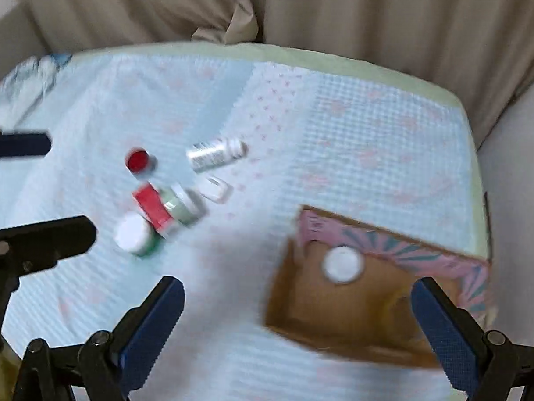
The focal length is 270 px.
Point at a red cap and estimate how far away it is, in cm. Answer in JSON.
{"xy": [138, 161], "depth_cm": 48.4}
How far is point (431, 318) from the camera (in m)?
0.088
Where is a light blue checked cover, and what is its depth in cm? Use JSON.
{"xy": [361, 132], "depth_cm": 54.8}
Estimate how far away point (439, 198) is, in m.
0.473
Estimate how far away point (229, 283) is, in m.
0.412
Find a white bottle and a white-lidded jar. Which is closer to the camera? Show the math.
White bottle: pixel (217, 154), depth ≈ 48.8 cm
White-lidded jar: pixel (342, 264), depth ≈ 37.6 cm
Depths: 37.6 < 48.8
Closer: white-lidded jar
